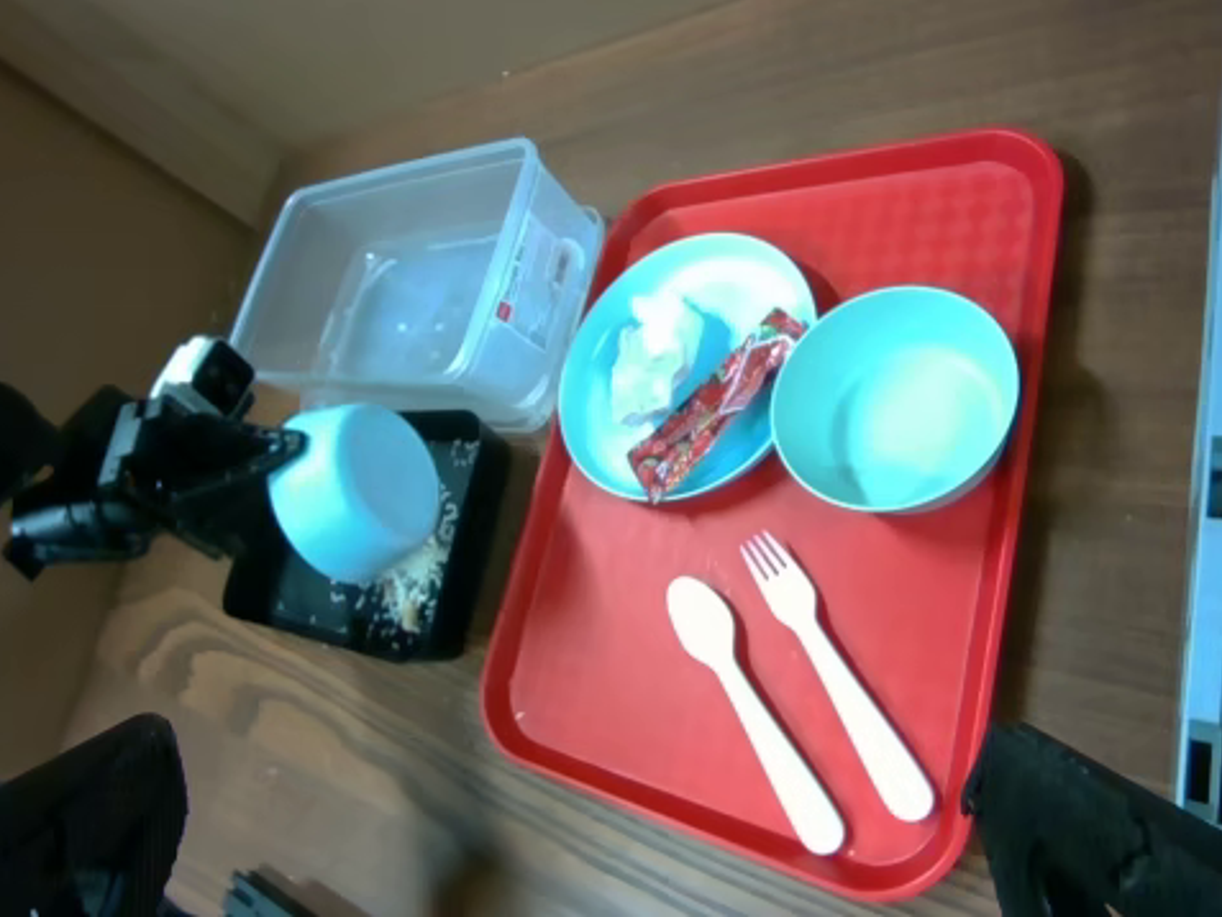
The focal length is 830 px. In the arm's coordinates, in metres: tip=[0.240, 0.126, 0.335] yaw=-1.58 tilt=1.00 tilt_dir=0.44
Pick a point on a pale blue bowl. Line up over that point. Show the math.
Pale blue bowl: pixel (897, 388)
Where the gripper would land: (1032, 813)
Error right in the image ≈ -0.024 m
Error up in the image ≈ 0.215 m
Image right, in the arm's axes = (cos(yaw), sin(yaw)) = (cos(-1.58), sin(-1.58)) = (-0.009, -1.000)
Image up, in the arm's axes = (-sin(yaw), cos(yaw)) = (1.000, -0.009)
Move = error right × image right + error up × image up = -0.024 × (-0.009, -1.000) + 0.215 × (1.000, -0.009) = (0.215, 0.022) m
Goal = tip + move = (0.240, 0.126) + (0.215, 0.022) = (0.455, 0.148) m
Length of the move = √(0.215² + 0.022²) = 0.216 m
Already lined up (within 0.02 m)? 0.216 ≥ 0.02, so no
